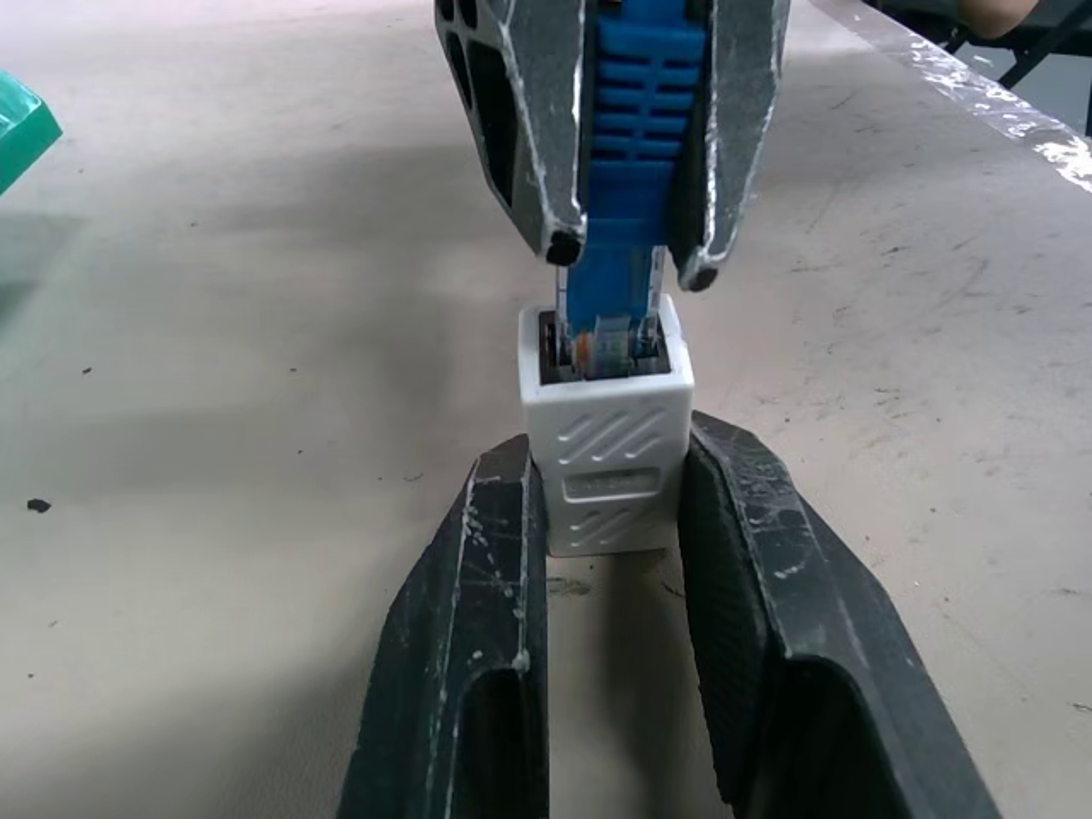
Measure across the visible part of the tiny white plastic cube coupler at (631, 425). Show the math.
Actual span ≈ 1.9 cm
Edges: (529, 434), (689, 420)
Span in pixels = √((689 - 529)² + (434 - 420)²) = 161 px
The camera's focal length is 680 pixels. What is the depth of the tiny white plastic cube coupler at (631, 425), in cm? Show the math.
Distance from the camera = focal length × actual span / span in pixels = 680 × 1.9 / 161 = 8.0 cm
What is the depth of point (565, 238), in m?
0.064
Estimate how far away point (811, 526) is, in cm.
6.8
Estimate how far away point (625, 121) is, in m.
0.069
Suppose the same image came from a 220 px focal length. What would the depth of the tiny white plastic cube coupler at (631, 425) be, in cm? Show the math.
Distance from the camera = focal length × actual span / span in pixels = 220 × 1.9 / 161 = 2.6 cm
